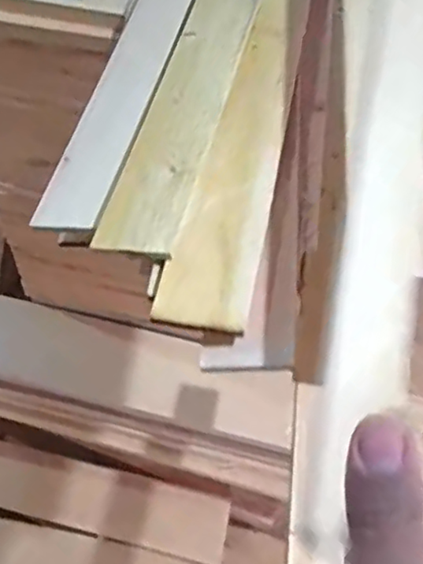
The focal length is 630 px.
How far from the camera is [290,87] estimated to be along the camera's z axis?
0.47 m

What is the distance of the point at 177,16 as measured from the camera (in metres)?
0.52

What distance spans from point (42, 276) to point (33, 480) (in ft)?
1.55

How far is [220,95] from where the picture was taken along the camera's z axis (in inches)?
17.73

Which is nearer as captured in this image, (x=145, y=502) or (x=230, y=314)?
(x=230, y=314)

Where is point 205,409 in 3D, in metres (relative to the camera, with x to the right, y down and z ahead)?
(-0.010, 0.215, 1.068)

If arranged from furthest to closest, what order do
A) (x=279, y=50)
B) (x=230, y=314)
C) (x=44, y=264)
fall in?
(x=44, y=264) → (x=279, y=50) → (x=230, y=314)

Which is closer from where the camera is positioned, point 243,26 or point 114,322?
point 243,26

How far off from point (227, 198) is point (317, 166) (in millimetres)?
77

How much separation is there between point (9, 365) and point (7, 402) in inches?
2.94

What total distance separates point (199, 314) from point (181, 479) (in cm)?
96.2

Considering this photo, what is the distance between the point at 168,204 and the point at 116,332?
0.80 metres

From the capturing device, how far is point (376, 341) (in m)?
0.32

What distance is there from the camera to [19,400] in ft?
3.87

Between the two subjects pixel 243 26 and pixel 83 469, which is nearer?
pixel 243 26

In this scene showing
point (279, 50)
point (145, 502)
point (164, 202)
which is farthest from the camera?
point (145, 502)

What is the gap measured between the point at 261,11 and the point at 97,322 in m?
0.76

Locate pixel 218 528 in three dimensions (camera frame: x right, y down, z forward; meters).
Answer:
(0.012, 0.476, 1.222)

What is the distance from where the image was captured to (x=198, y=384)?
3.580 feet

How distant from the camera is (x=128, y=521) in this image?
1241 millimetres

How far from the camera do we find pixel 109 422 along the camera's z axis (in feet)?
3.79

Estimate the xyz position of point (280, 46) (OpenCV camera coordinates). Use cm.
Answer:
(5.3, -18.2, 48.5)

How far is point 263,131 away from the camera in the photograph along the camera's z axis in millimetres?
434
